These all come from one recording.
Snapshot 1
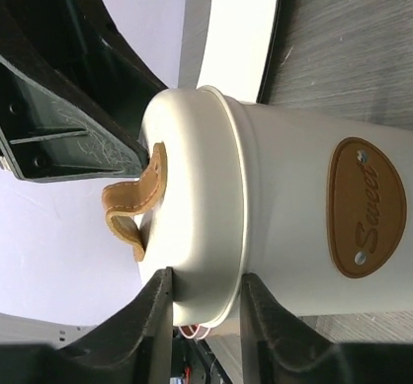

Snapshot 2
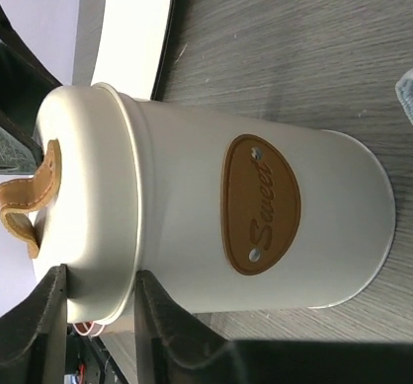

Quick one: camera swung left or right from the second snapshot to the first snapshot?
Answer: Left.
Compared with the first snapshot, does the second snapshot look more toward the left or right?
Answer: Right.
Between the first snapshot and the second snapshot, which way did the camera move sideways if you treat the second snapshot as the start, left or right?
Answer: Left.
